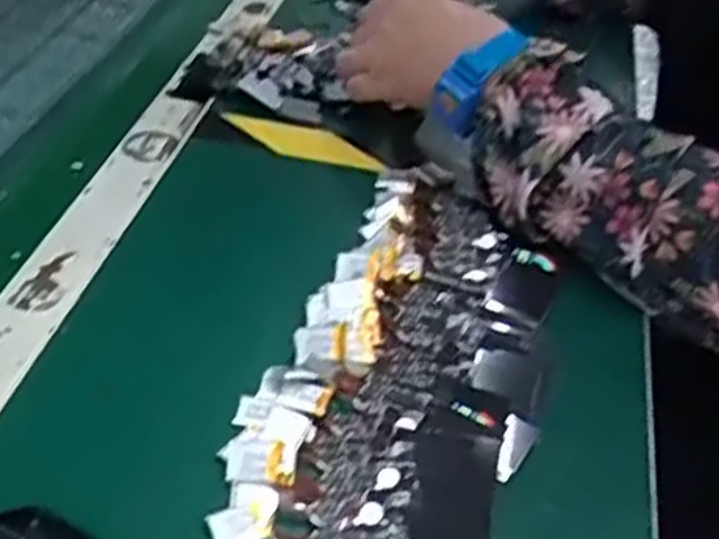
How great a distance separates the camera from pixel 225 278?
51.2cm

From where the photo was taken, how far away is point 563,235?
55.6 centimetres

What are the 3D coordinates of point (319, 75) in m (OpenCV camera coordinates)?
(-0.032, -0.143, 0.715)

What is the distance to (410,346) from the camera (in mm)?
474

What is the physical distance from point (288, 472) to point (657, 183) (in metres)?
0.259

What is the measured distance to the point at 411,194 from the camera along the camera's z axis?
23.82 inches

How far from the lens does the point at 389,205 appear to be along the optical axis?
57.6cm

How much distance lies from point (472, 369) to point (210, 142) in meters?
0.282

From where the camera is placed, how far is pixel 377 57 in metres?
0.634

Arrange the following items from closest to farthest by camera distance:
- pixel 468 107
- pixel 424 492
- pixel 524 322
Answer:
pixel 424 492
pixel 524 322
pixel 468 107

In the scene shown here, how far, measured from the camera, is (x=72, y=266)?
514mm

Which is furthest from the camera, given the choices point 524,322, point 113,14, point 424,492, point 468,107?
point 113,14

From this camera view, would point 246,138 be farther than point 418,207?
Yes

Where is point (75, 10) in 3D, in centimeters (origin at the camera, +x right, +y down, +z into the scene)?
(-25.0, -22.6, 82.2)

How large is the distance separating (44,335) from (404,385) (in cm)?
18.6

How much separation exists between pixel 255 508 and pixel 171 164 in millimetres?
293

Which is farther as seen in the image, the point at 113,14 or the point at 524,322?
the point at 113,14

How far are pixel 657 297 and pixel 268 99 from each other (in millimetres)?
311

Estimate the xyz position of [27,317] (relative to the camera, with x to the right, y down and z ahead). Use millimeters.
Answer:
(-175, 25, 475)

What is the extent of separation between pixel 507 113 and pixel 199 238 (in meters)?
0.195

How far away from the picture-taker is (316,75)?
0.714 meters

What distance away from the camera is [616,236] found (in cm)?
53.2
